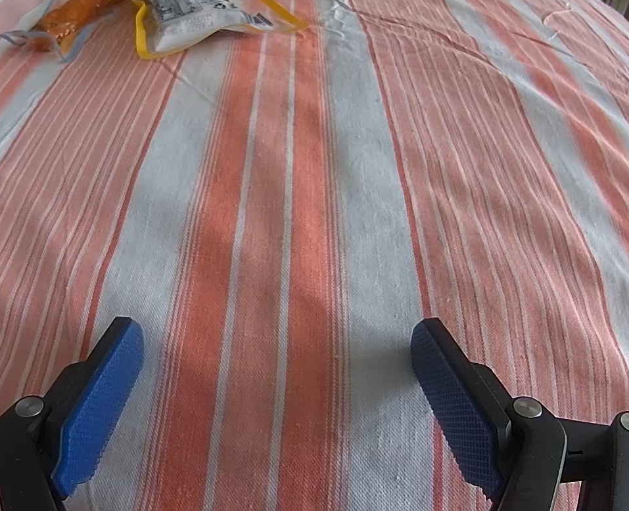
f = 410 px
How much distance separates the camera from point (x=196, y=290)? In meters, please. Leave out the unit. 0.123
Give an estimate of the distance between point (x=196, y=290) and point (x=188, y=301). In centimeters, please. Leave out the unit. 0.4
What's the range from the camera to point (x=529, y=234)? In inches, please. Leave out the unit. 5.6
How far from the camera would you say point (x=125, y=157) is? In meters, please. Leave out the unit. 0.152
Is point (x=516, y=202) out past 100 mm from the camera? Yes
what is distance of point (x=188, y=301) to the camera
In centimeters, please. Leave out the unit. 12.1
